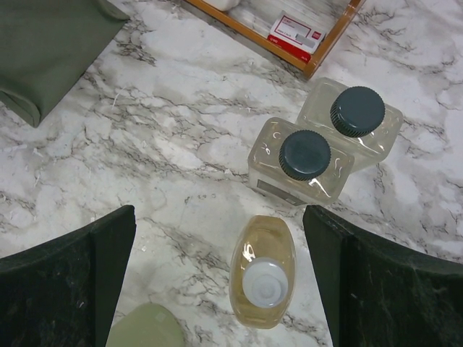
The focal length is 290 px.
- left or right to line up w/ the small red-and-white box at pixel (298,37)?
- right
- Please report the distance between the fingertips and the white cap.
- 65 mm
- Estimate how far the grey pouch sits to the left or right of the gripper tips.
- left by 233 mm
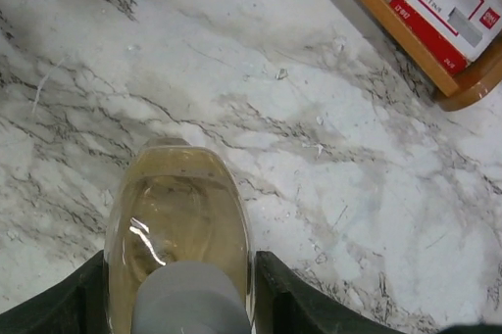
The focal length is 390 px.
- Please report the distance between the fingertips and the amber pump bottle.
- 13 mm
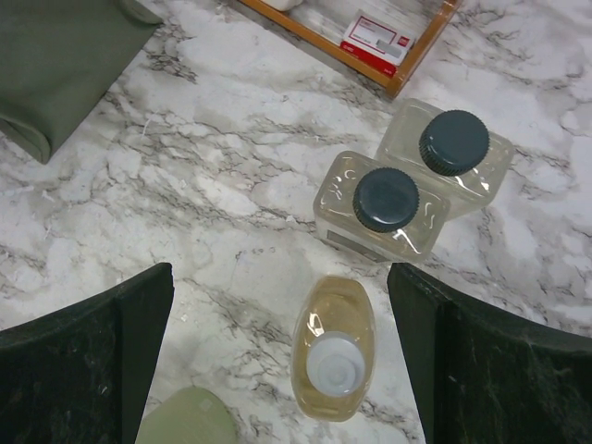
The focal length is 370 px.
- Please report the distance between the fingertips and the black cap at pixel (385,194).
- 80 mm
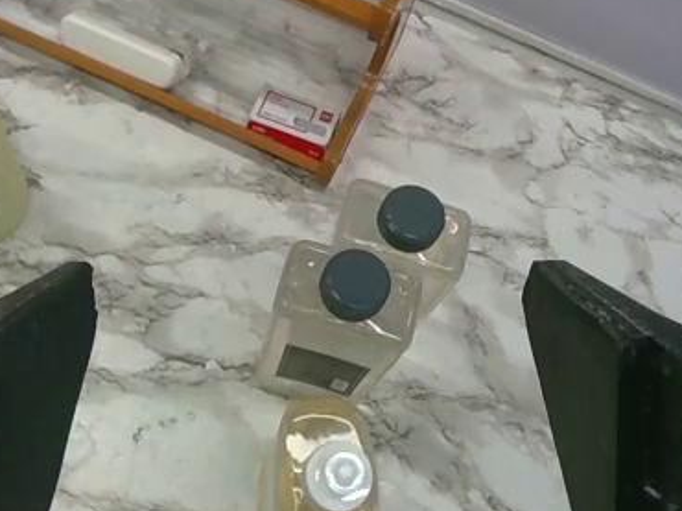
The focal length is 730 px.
- Please report the distance between the fingertips and the small red-and-white box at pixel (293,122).
- 449 mm
